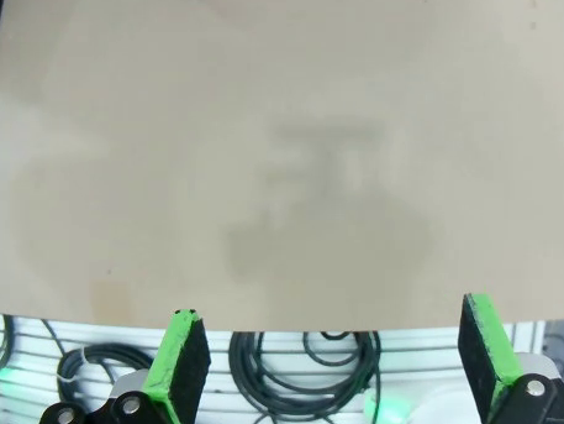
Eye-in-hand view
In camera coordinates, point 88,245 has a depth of 0.383 metres.
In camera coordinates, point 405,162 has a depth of 0.346 metres.
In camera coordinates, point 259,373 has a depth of 0.536 metres.
